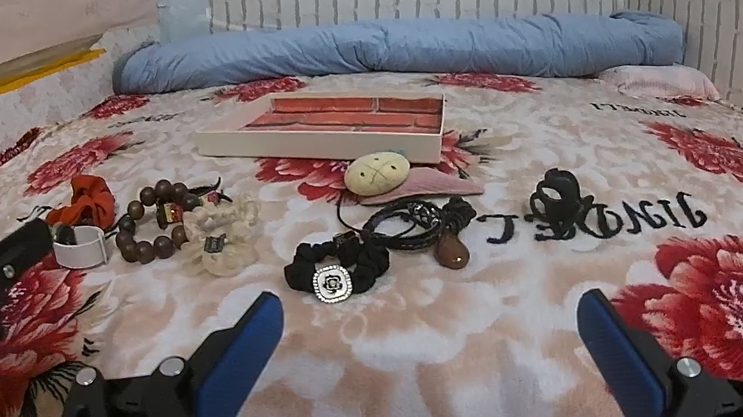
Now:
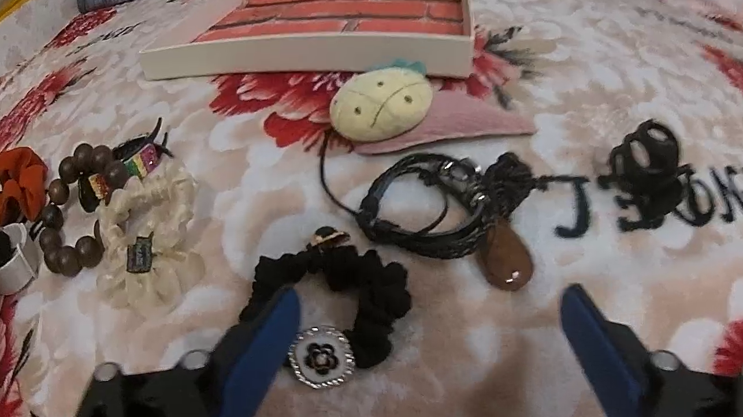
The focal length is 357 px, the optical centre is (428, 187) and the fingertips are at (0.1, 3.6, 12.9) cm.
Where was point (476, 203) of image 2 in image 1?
[433, 223]
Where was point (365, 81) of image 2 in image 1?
[366, 158]
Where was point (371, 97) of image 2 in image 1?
[370, 166]
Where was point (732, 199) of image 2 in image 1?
[642, 220]
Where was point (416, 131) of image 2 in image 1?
[399, 189]
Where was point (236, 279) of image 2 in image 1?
[281, 260]
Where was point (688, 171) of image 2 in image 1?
[601, 206]
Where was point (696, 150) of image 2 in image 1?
[611, 194]
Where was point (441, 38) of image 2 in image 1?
[419, 134]
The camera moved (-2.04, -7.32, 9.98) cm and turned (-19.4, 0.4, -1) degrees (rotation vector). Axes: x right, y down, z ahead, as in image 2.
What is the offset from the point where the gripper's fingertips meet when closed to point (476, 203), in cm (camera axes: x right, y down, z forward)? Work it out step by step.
Same point in image 1: (433, 223)
Lens distortion: small
With the camera's turn undone = (433, 223) rotated by (19.4, -0.4, 1) degrees = (431, 100)
Parallax in y = 100 - 203 = -103 px
Pixels from centre = 100 - 187 = -87 px
Depth = (focal length * move down - pixels from centre * move ahead) / parallax = (357 * (-7.32) - (-87) * 9.98) / (-103) = (-2613.24 - (-868.26)) / (-103) = -1744.98 / (-103) = 16.9 cm
Right of the camera = (x - centre x) * depth / focal length = (476 - 428) * 16.9 / 357 = 2.3 cm
Down from the camera = (y - centre y) * depth / focal length = (203 - 187) * 16.9 / 357 = 0.8 cm
From the fingertips = (right, down, depth) - fingertips = (2.3, 0.8, 16.9) - (0.1, 3.6, 12.9) = (2.2, -2.8, 4.0) cm
Between the fingers? no
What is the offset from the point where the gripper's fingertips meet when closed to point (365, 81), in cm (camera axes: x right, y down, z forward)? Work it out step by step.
Same point in image 1: (366, 158)
Lens distortion: too large to triangulate
Depth by eye ≈ 19.6 cm
Right of the camera ≈ -3.6 cm
Down from the camera ≈ -6.1 cm
From the fingertips = (right, down, depth) - fingertips = (-3.6, -6.1, 19.6) - (0.1, 3.6, 12.9) = (-3.7, -9.7, 6.7) cm
Between the fingers? no
